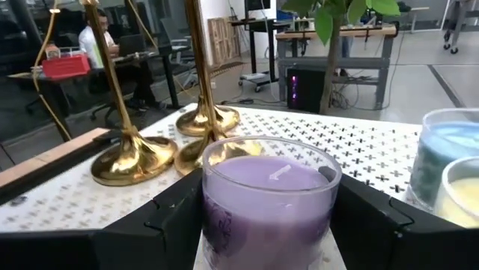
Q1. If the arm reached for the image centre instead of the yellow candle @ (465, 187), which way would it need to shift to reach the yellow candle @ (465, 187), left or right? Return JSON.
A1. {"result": "right"}

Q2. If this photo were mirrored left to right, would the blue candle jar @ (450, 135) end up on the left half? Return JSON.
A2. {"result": "yes"}

